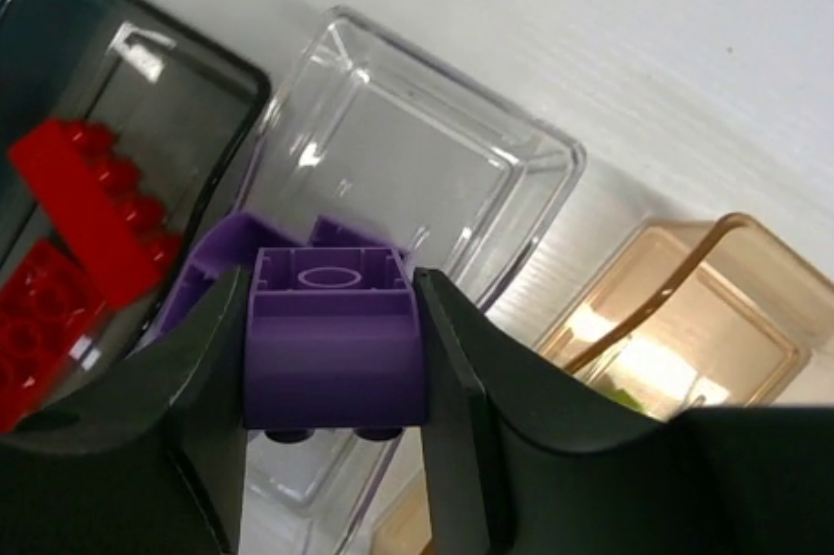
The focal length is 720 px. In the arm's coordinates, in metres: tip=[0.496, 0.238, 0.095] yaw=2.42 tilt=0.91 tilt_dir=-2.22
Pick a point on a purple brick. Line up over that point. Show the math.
Purple brick: pixel (332, 324)
Spot straight below the gripper: (334, 282)
Error right in the picture ≈ 0.003 m
Error up in the picture ≈ -0.004 m
Picture right, in the arm's axes = (cos(yaw), sin(yaw)) = (cos(2.42), sin(2.42)) = (-0.751, 0.661)
Picture up, in the arm's axes = (-sin(yaw), cos(yaw)) = (-0.661, -0.751)
Move = error right × picture right + error up × picture up = 0.003 × (-0.751, 0.661) + (-0.004) × (-0.661, -0.751) = (0.000, 0.005) m
New position = tip + move = (0.496, 0.238) + (0.000, 0.005) = (0.496, 0.243) m
Length of the move = √(0.000² + 0.005²) = 0.005 m
Lined up before the move (within 0.02 m)? 0.005 < 0.02, so yes
